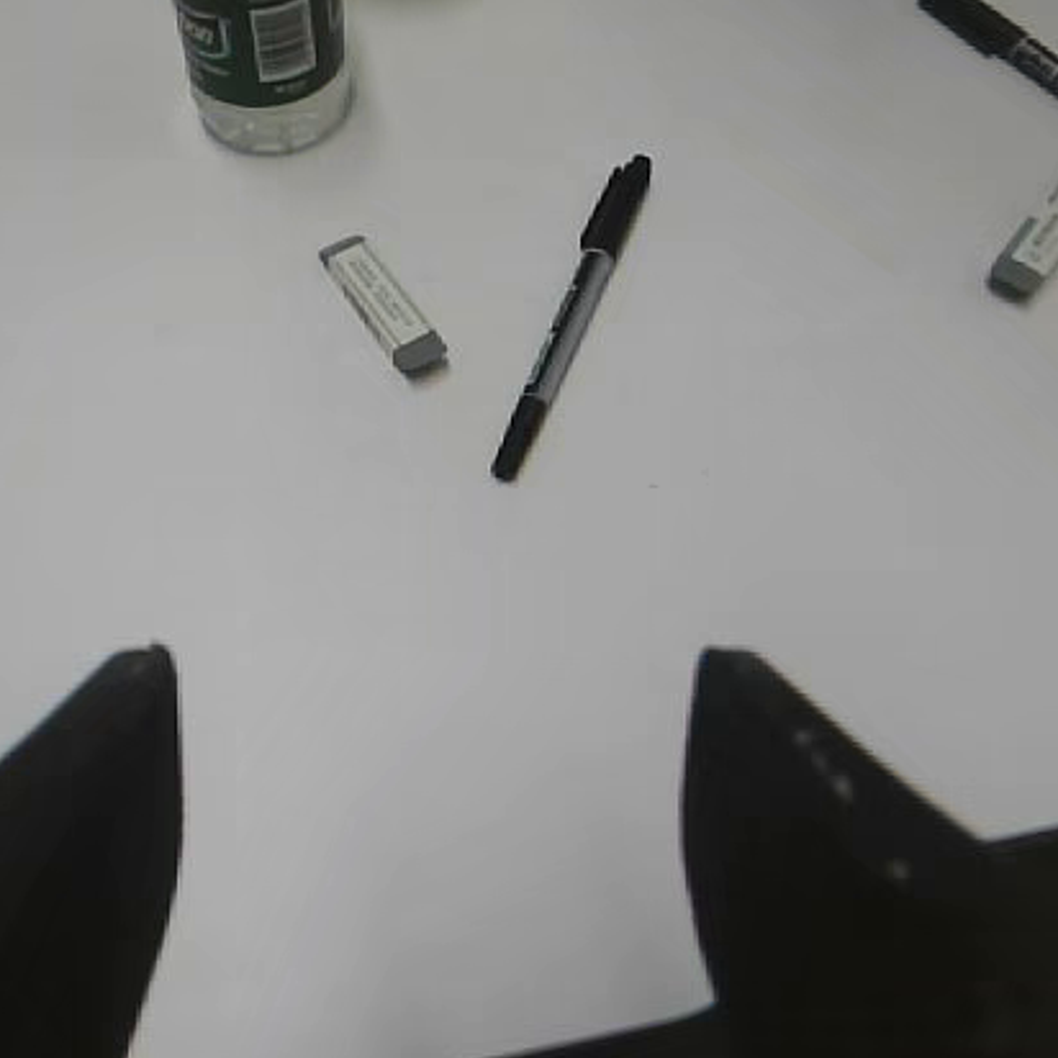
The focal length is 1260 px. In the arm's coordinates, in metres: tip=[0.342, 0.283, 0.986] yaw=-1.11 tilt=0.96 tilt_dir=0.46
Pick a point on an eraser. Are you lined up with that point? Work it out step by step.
Eraser: pixel (396, 324)
Where the gripper would land if lowered straight down: (413, 1050)
Offset right in the image ≈ -0.006 m
Offset up in the image ≈ 0.208 m
Image right, in the arm's axes = (cos(yaw), sin(yaw)) = (cos(-1.11), sin(-1.11)) = (0.445, -0.896)
Image up, in the arm's axes = (-sin(yaw), cos(yaw)) = (0.896, 0.445)
Move = offset right × image right + offset up × image up = -0.006 × (0.445, -0.896) + 0.208 × (0.896, 0.445) = (0.184, 0.098) m
Goal = tip + move = (0.342, 0.283) + (0.184, 0.098) = (0.526, 0.381) m
Length of the move = √(0.184² + 0.098²) = 0.208 m
Lined up (within 0.02 m)? 0.208 ≥ 0.02, so no
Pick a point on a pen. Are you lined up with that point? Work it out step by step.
Pen: pixel (625, 188)
Where the gripper would land if lowered straight down: (413, 1050)
Offset right in the image ≈ 0.073 m
Offset up in the image ≈ 0.267 m
Image right, in the arm's axes = (cos(yaw), sin(yaw)) = (cos(-1.11), sin(-1.11)) = (0.445, -0.896)
Image up, in the arm's axes = (-sin(yaw), cos(yaw)) = (0.896, 0.445)
Move = offset right × image right + offset up × image up = 0.073 × (0.445, -0.896) + 0.267 × (0.896, 0.445) = (0.272, 0.053) m
Goal = tip + move = (0.342, 0.283) + (0.272, 0.053) = (0.614, 0.336) m
Length of the move = √(0.272² + 0.053²) = 0.277 m
Lined up (within 0.02 m)? 0.277 ≥ 0.02, so no
